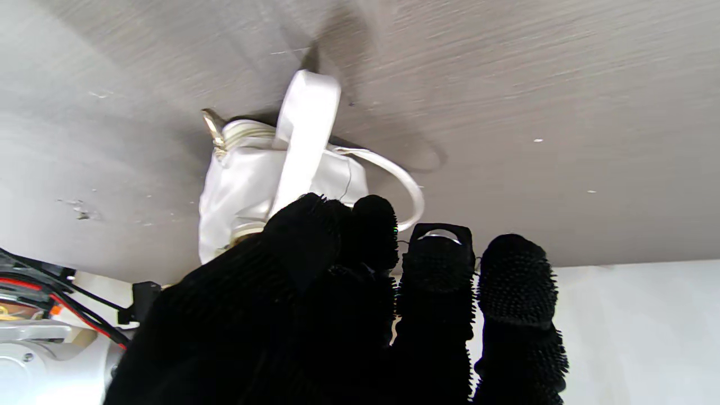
> I need the actual distance from the surface at (237, 315) to the surface at (701, 174), not the on-screen one.
42.0 cm
> The surface at (29, 156) farther than the surface at (237, 315) by?
27.7 cm
> What is the distance between the camera and the surface at (229, 53)?
20.7 cm
> I need to know which of the surface at (701, 174) and the surface at (88, 175) is farther from the camera.
The surface at (88, 175)
> Say the depth of the surface at (39, 204).
47.4 cm
> How far is the surface at (210, 289) from me, looking through this camera?
7.1 cm
> Tell me the distance between the surface at (29, 156) and the surface at (39, 204).
18.1 cm
